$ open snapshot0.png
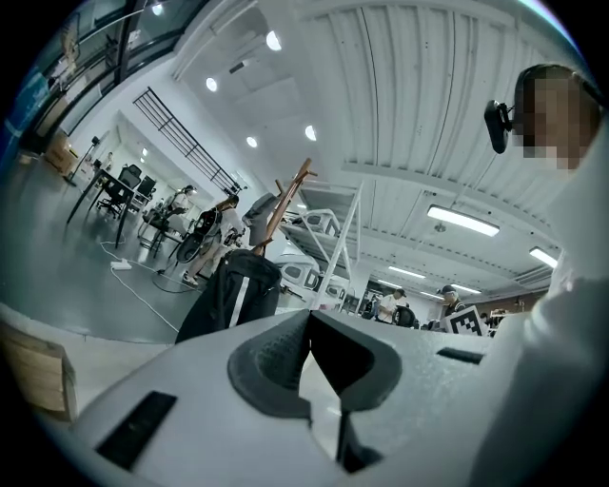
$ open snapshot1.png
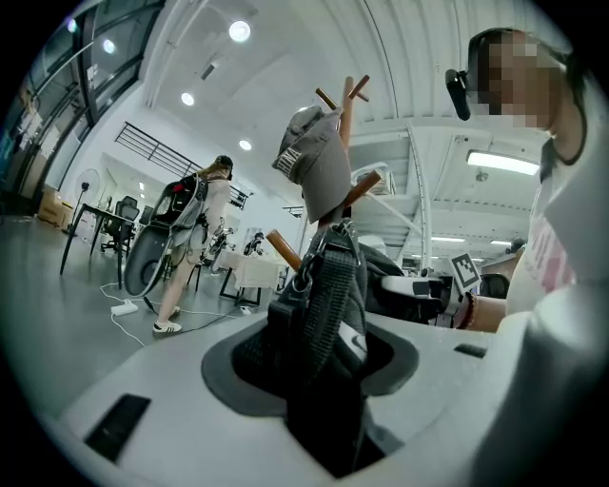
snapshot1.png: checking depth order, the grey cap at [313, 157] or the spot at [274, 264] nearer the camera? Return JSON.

{"estimate": "grey cap at [313, 157]"}

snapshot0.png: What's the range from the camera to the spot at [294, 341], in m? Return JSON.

{"estimate_m": 0.083}

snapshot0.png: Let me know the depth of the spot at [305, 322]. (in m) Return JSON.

{"estimate_m": 0.096}

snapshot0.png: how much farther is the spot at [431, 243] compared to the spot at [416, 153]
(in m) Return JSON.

{"estimate_m": 1.418}

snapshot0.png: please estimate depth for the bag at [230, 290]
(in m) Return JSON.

{"estimate_m": 0.472}

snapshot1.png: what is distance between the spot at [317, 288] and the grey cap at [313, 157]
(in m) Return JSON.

{"estimate_m": 0.198}

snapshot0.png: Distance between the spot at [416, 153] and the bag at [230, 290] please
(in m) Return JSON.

{"estimate_m": 2.227}

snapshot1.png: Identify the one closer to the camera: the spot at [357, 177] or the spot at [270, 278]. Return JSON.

{"estimate": "spot at [357, 177]"}

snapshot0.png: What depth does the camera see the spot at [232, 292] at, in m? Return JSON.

{"estimate_m": 0.481}

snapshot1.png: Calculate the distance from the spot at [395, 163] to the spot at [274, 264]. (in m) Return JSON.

{"estimate_m": 2.049}

